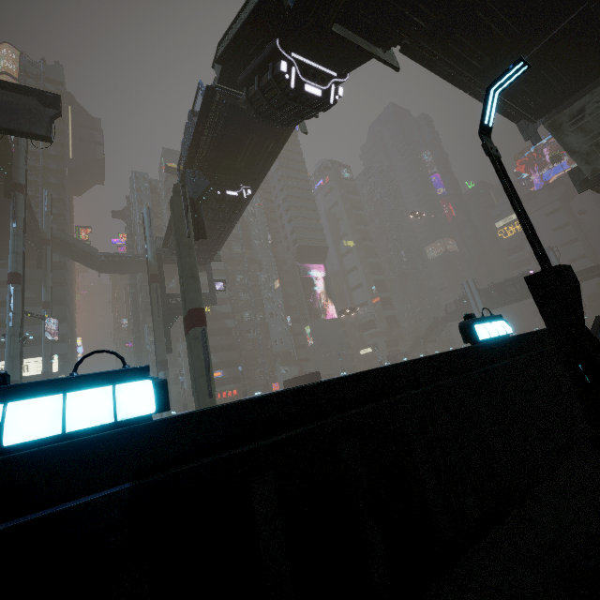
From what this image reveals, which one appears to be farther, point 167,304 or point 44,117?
point 167,304

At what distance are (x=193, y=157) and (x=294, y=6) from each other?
1259 centimetres

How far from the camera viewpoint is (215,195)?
21688mm

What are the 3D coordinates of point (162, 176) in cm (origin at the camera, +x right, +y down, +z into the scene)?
(-2944, -2643, 6431)

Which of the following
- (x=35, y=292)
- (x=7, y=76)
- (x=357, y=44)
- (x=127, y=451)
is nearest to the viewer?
(x=127, y=451)

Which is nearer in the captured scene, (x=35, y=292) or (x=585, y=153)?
(x=585, y=153)

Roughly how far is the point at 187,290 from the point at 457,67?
1707cm

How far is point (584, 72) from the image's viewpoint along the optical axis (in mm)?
15680

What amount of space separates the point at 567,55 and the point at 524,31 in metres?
3.71

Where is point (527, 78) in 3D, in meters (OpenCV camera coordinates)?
(11.52, -11.24, 15.20)

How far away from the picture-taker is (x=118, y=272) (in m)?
49.8

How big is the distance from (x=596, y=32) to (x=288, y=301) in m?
61.1

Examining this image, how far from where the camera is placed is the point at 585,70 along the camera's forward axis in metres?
15.6

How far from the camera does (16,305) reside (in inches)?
968

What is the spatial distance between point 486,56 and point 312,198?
67.5 metres

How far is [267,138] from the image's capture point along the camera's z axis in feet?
62.2

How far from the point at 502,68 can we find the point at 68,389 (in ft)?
66.8

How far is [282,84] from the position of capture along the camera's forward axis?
12445mm

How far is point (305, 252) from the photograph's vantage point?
72.8 metres

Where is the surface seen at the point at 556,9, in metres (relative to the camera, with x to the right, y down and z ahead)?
(10.45, -11.83, 12.23)

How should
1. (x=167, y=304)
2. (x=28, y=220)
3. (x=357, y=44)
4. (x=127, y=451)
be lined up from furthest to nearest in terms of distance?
1. (x=28, y=220)
2. (x=167, y=304)
3. (x=357, y=44)
4. (x=127, y=451)

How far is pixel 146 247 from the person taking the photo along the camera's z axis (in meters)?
33.0

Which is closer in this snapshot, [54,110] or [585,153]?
[54,110]
